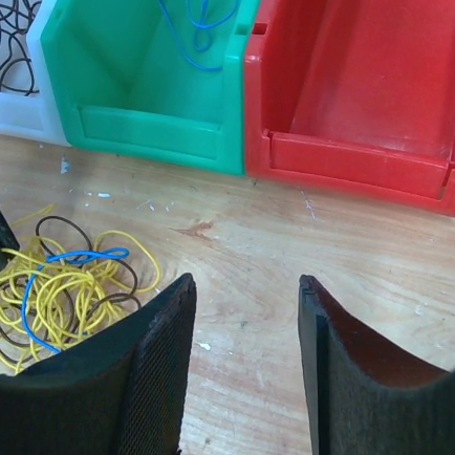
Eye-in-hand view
Query: Say someone nudges the green bin @ (x=141, y=63) straight toward the middle of the picture. Would it slide right or left?
Result: right
Query: To slide the white bin @ (x=9, y=105) toward the centre of the photo, which side of it should you push on, left or right?
Result: left
Query: From which side should air be blown at the green bin @ (x=141, y=63) to move it away from the photo's middle, left or right?
Result: right
